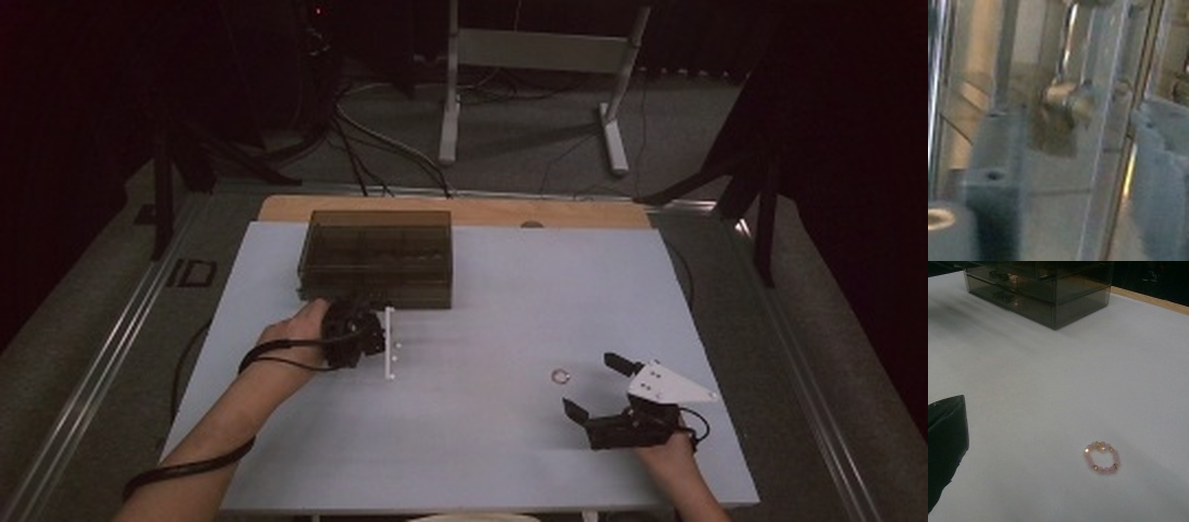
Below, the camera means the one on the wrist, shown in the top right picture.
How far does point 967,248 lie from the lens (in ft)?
0.215

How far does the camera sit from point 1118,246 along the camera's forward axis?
18.2 centimetres

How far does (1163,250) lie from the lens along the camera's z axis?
0.282 ft

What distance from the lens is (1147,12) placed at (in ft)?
0.501

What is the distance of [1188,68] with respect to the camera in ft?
0.550
